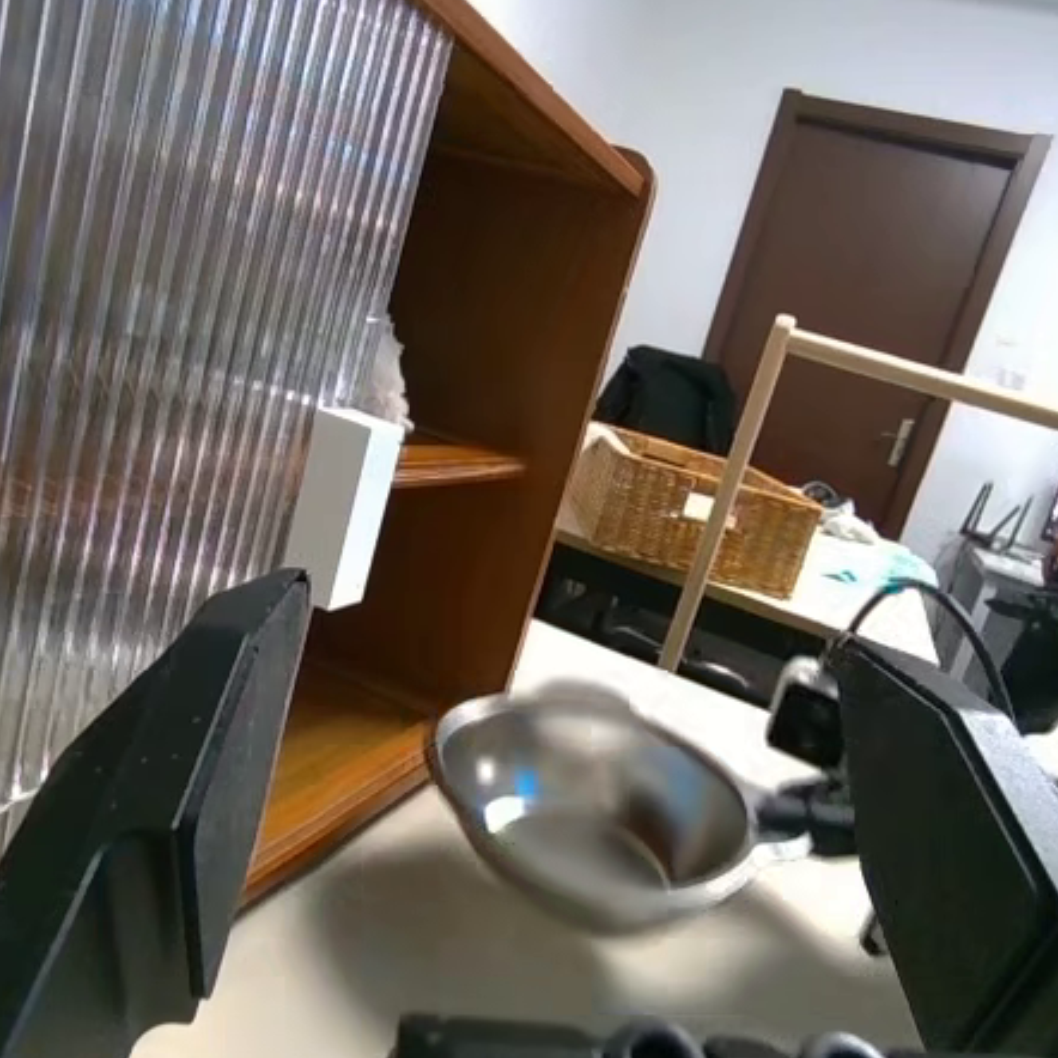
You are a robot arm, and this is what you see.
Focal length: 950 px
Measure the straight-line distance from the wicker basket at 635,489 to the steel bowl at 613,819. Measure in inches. around 30 in
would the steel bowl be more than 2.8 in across yes
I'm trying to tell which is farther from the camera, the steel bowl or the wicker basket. the wicker basket
